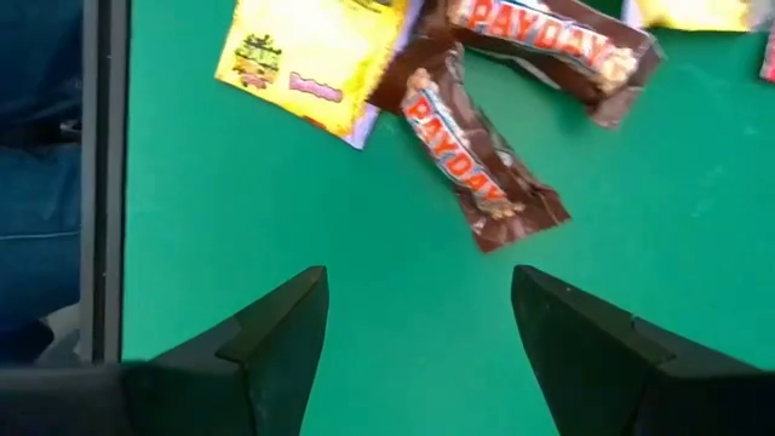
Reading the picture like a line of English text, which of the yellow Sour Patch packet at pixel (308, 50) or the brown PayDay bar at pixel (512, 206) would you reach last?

the brown PayDay bar

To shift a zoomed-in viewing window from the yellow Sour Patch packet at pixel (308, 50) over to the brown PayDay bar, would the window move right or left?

right

